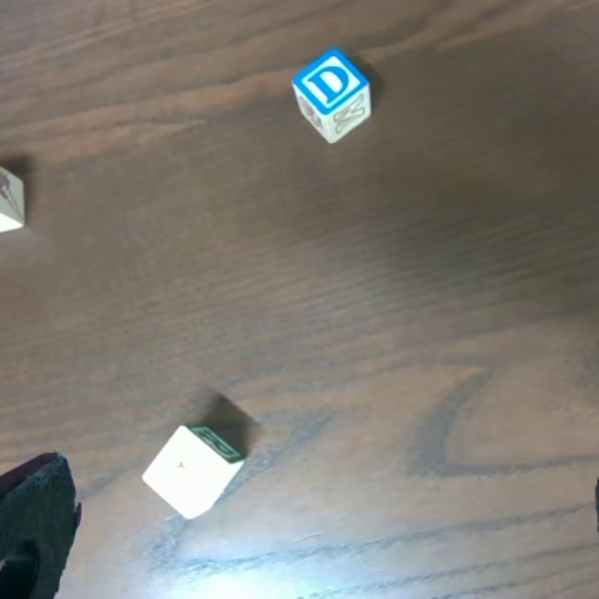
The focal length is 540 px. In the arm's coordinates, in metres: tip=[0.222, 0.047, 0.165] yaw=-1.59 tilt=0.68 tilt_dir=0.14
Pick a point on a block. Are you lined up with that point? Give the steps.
Block: pixel (330, 84)
Spot straight below the gripper: (374, 455)
Error right in the image ≈ -0.019 m
Error up in the image ≈ 0.184 m
Image right, in the arm's axes = (cos(yaw), sin(yaw)) = (cos(-1.59), sin(-1.59)) = (-0.019, -1.000)
Image up, in the arm's axes = (-sin(yaw), cos(yaw)) = (1.000, -0.019)
Move = error right * image right + error up * image up = -0.019 * (-0.019, -1.000) + 0.184 * (1.000, -0.019) = (0.184, 0.016) m
Goal = tip + move = (0.222, 0.047) + (0.184, 0.016) = (0.406, 0.063) m
Length of the move = sqrt(0.184^2 + 0.016^2) = 0.185 m
Lined up (within 0.02 m)? 0.185 >= 0.02, so no
